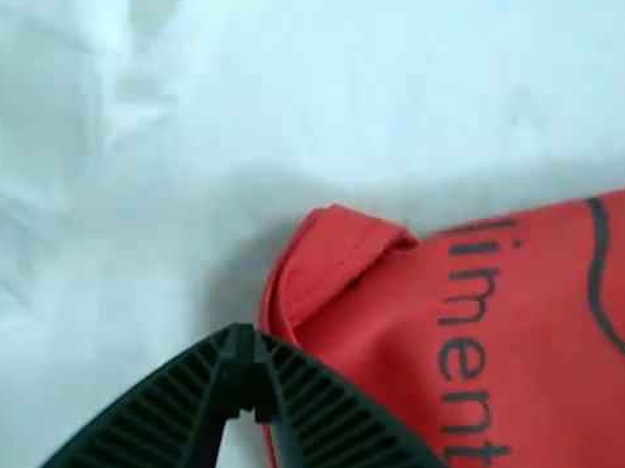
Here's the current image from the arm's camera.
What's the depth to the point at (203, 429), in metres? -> Roughly 0.100 m from the viewpoint.
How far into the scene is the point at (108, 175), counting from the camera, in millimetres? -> Approximately 156 mm.
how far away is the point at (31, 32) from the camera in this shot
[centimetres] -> The depth is 13.1 cm.
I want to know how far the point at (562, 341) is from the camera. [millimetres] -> 152 mm.
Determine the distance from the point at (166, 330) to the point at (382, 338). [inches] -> Somewhere around 2.5 in.
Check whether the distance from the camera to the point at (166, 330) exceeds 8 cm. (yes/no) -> Yes.
